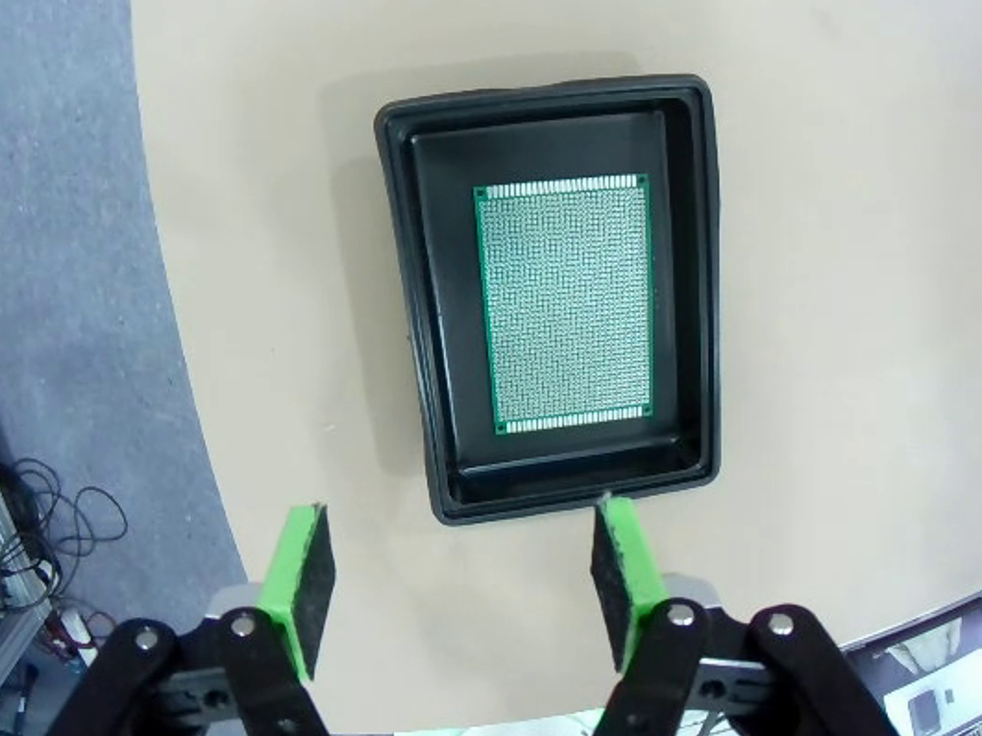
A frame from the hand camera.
**Question:** What gripper opening do I need for the flat board at pixel (568,306)? Tell me briefly.
**Answer:** 78 mm, roughly.

**Question:** How long is the flat board at pixel (568,306), as best you can tell? Tell me briefly.
**Answer:** 117 mm, roughly.

**Question:** distance camera the flat board at pixel (568,306)
Answer in a sentence.
**Answer:** That's 303 mm.

